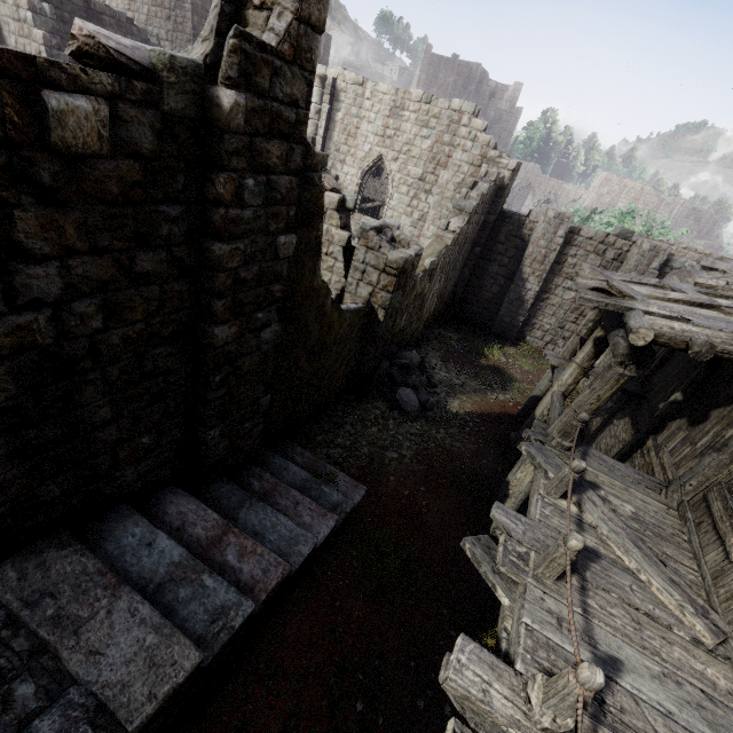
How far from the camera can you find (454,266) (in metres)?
16.1

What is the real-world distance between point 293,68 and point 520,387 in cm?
1344

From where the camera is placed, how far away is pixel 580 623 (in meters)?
4.22

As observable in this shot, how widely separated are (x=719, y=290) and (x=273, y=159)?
987 cm

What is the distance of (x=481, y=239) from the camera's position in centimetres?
1697

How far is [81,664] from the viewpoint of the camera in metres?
3.51

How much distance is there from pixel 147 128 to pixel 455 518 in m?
8.32

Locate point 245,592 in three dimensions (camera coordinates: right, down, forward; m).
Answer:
(-1.58, 2.95, 4.78)

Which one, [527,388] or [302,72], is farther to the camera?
[527,388]

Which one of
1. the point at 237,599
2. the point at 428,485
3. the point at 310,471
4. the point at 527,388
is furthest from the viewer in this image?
the point at 527,388

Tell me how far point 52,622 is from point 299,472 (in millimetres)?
4316

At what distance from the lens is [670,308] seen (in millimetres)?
6500

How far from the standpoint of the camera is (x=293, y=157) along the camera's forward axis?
4.53 m

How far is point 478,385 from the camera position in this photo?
45.6 ft

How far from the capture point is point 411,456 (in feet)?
31.3

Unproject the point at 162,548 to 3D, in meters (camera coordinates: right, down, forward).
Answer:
(-2.65, 2.35, 4.75)

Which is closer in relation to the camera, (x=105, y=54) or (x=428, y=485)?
(x=105, y=54)

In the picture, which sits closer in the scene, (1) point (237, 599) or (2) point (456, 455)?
(1) point (237, 599)

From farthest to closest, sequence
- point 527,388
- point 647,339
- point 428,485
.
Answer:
point 527,388, point 428,485, point 647,339

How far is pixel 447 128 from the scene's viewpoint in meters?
16.2

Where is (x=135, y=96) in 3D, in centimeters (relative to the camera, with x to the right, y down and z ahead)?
(-193, -225, 306)

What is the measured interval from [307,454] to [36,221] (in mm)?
6521

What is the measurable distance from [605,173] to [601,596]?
67.9 metres
